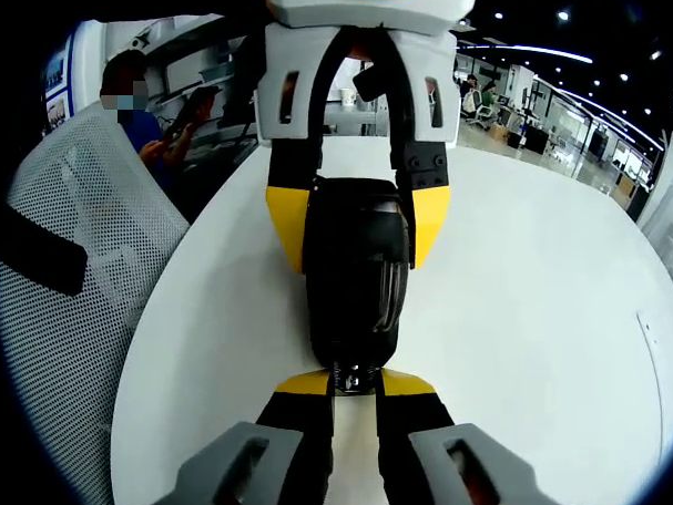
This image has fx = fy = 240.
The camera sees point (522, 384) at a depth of 4.0 inches.
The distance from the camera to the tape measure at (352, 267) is 3.6 inches.
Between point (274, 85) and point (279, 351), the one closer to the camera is point (274, 85).
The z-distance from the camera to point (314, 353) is 5.2 inches.
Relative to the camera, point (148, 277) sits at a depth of 7.3 inches.
